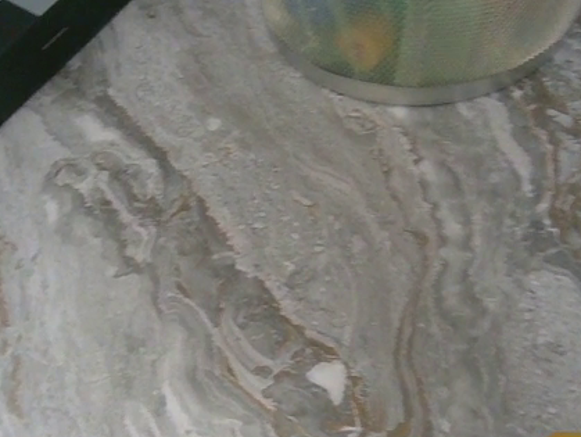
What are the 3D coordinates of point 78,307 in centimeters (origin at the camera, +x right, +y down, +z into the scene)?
(-12.0, 5.0, 29.7)

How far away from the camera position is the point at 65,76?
388mm

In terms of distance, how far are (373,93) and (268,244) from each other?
0.109 meters

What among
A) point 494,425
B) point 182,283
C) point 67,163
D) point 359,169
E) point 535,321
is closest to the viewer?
point 494,425

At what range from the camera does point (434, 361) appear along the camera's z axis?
10.34 inches

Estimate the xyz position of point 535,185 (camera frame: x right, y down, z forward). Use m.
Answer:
(0.135, -0.018, 0.305)

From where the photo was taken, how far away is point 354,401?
25.7cm

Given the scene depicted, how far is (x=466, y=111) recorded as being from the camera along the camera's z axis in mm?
334

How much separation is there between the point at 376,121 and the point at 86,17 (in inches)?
8.72

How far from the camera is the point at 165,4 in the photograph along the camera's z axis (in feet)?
1.356

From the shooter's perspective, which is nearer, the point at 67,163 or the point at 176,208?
the point at 176,208

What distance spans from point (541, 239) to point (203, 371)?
0.623 feet

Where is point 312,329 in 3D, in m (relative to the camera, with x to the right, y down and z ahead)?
(0.011, 0.057, 0.277)

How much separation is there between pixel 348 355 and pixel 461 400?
0.185 feet

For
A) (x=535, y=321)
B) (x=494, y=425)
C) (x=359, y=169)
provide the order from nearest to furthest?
1. (x=494, y=425)
2. (x=535, y=321)
3. (x=359, y=169)

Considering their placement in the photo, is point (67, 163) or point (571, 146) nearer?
point (571, 146)

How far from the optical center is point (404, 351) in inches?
10.51

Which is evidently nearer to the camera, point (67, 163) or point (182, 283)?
point (182, 283)

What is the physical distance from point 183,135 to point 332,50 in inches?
4.23

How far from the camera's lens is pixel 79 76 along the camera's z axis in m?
0.387

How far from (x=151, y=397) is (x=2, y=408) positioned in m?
0.083

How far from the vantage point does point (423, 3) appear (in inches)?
10.30

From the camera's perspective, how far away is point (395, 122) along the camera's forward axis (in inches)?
13.21
